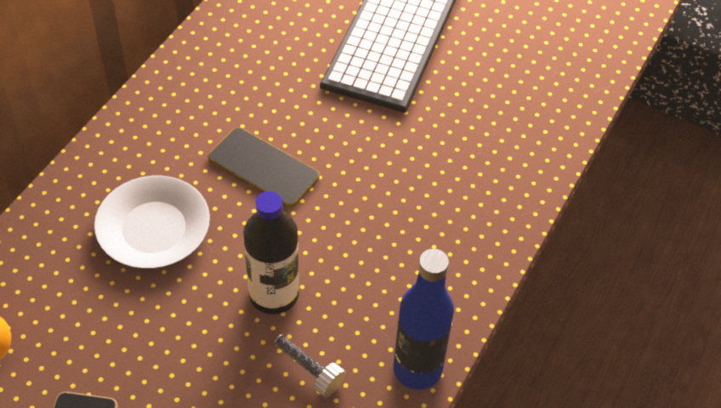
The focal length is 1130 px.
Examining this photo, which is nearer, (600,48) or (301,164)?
(301,164)

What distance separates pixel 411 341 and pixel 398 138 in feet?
1.306

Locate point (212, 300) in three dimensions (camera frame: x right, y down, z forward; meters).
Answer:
(-0.184, 0.120, 1.410)

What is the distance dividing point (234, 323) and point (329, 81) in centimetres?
40.9

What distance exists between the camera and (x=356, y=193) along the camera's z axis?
1.517m

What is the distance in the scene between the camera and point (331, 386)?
4.323 feet

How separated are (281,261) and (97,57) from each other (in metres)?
0.590

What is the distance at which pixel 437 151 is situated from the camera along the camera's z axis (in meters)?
1.564

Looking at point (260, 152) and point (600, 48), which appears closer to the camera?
point (260, 152)

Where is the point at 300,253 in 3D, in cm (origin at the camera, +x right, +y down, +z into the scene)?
(-7.7, 6.4, 145.6)

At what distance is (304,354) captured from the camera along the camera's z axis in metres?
1.340

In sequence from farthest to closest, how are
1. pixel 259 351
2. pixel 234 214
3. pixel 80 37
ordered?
pixel 80 37
pixel 234 214
pixel 259 351

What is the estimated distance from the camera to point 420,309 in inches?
48.06

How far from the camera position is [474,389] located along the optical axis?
208.2 centimetres

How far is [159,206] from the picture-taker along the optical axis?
1489 mm

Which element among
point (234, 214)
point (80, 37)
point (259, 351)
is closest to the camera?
point (259, 351)

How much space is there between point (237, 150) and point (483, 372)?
787 millimetres

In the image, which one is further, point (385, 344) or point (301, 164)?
point (301, 164)

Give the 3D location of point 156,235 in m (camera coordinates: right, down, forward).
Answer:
(-0.264, 0.040, 1.461)

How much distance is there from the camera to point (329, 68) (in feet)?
5.356

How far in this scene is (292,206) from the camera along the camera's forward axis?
58.91 inches

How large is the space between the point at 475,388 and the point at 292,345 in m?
0.813

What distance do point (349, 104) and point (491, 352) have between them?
71.8 cm
